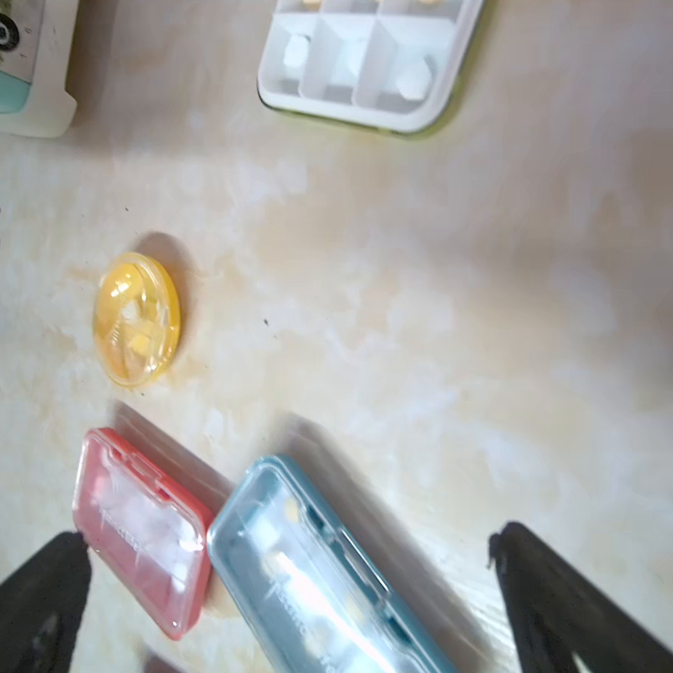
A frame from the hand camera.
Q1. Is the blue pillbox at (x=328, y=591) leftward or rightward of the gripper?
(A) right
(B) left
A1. A

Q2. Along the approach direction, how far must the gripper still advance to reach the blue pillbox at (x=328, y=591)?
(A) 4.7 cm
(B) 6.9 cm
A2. A

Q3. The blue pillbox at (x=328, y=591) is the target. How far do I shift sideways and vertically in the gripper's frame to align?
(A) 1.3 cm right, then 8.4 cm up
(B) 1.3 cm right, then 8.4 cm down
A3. B

